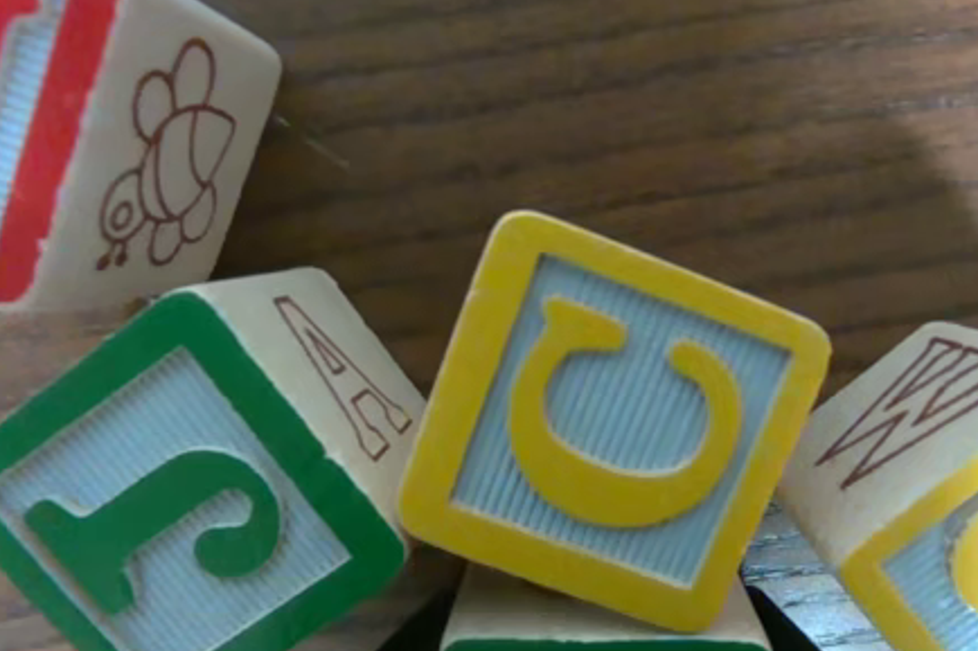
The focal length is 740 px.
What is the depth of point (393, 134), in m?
0.085
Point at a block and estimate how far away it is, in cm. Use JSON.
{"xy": [174, 494], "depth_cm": 6.1}
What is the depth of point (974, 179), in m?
0.087
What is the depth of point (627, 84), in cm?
8.5
